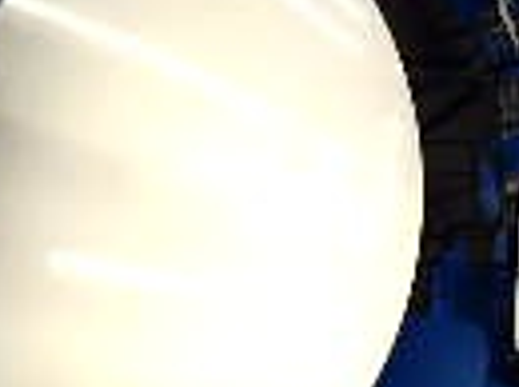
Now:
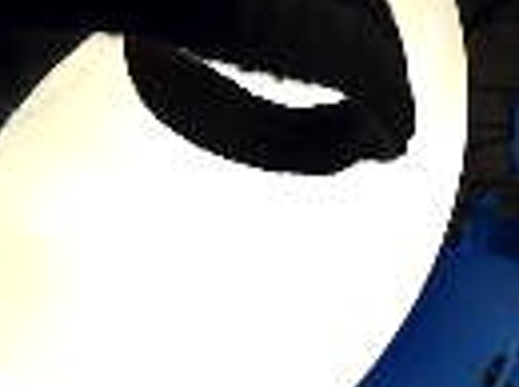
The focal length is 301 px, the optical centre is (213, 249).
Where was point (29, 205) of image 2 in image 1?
[125, 374]
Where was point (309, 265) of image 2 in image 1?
[295, 375]
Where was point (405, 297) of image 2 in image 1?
[369, 376]
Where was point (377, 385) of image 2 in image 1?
out of view
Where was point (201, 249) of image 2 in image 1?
[227, 382]
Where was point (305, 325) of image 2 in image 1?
out of view
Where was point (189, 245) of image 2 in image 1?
[220, 381]
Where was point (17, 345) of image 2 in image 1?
out of view
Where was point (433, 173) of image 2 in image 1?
[389, 282]
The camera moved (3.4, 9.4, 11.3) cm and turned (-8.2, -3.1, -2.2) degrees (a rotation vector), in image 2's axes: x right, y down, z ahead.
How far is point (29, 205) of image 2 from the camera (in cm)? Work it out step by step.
Match in image 1: (125, 374)
Lens distortion: too large to triangulate
Estimated depth ~ 14.7 cm
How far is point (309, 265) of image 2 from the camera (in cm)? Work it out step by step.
Match in image 1: (295, 375)
Lens distortion: too large to triangulate
Estimated depth ~ 24.1 cm
